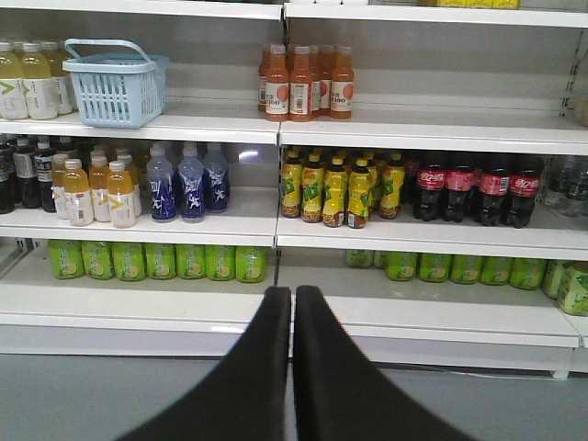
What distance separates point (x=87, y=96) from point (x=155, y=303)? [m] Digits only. 0.63
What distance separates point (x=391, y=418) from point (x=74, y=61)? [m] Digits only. 1.22
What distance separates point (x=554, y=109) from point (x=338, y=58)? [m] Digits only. 0.72
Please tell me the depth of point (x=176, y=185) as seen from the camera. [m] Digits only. 1.33
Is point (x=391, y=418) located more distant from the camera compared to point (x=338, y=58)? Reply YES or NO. NO
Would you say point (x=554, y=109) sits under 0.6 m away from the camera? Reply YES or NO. NO
